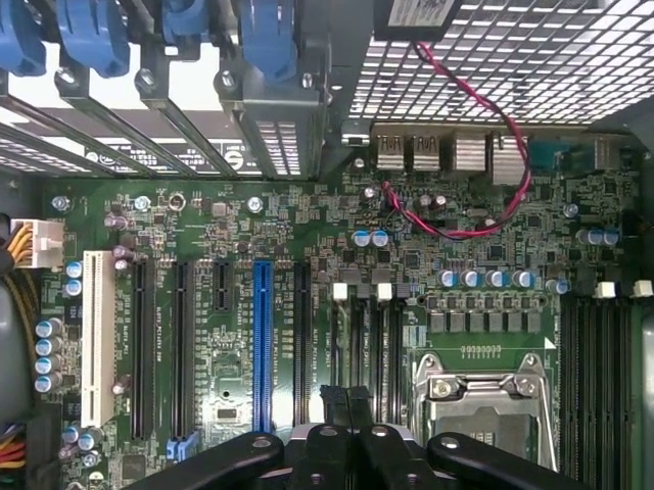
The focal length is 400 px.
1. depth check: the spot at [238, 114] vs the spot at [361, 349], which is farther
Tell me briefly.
I'd go with the spot at [361, 349].
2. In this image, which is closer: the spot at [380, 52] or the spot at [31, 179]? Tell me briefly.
It looks like the spot at [380, 52] is nearer.
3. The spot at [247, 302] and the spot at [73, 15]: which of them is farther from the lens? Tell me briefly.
Farther: the spot at [247, 302]
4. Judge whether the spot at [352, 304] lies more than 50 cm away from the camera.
no
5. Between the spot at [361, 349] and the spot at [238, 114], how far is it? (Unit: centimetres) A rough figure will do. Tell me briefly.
14 cm
